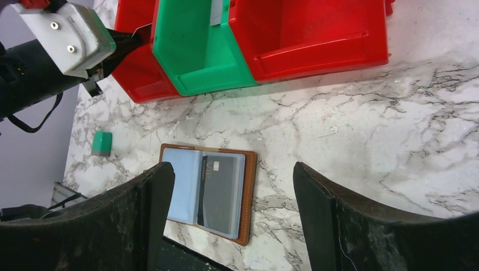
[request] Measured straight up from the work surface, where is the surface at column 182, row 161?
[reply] 1.6cm
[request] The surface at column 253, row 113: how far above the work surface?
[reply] 0.0cm
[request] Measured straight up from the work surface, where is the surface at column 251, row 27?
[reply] 6.0cm
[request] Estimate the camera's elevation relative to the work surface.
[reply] 22.9cm
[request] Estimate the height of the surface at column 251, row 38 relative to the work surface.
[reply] 5.9cm
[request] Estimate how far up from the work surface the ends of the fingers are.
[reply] 11.3cm
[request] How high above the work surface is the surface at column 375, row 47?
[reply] 3.7cm
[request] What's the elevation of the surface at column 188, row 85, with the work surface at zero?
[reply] 4.0cm
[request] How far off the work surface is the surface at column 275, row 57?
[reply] 4.6cm
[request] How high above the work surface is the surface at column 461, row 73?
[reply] 0.0cm
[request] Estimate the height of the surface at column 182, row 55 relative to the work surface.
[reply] 4.5cm
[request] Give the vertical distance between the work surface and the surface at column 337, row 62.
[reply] 3.0cm
